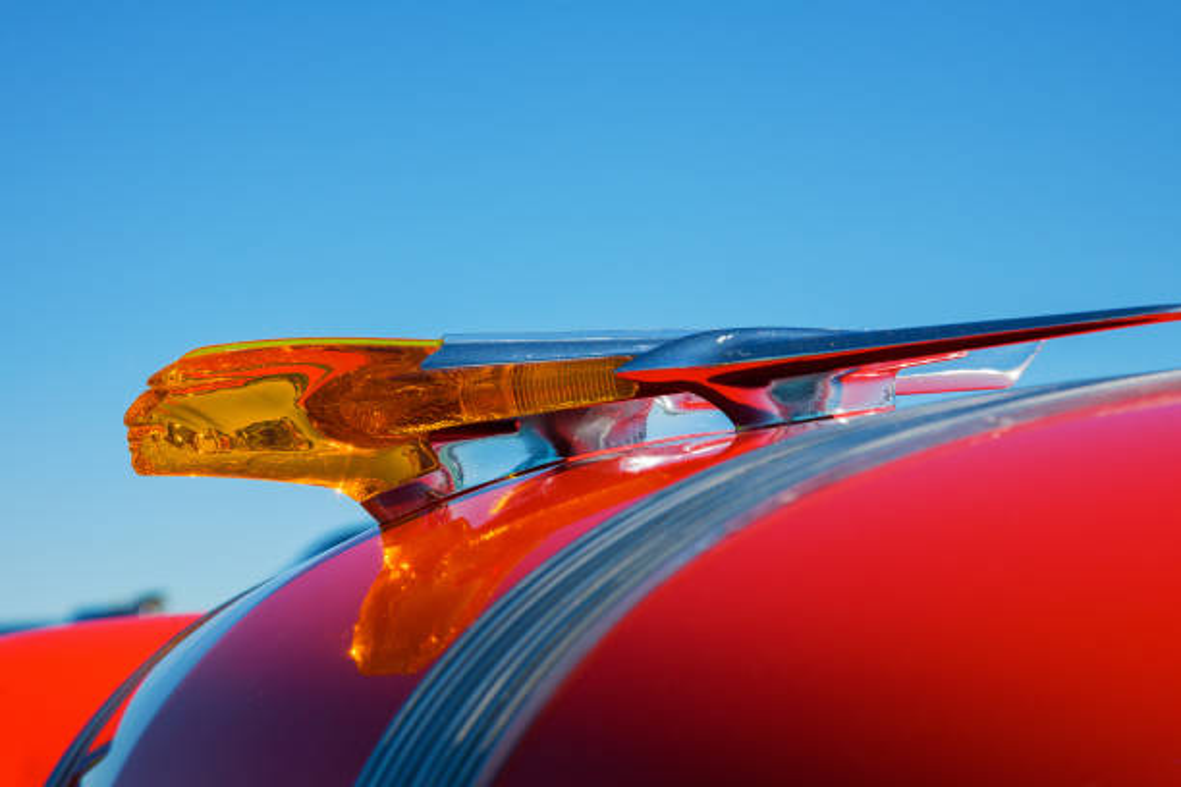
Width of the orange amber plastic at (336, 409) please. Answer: about 46 mm
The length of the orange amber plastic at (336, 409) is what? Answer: about 150 mm
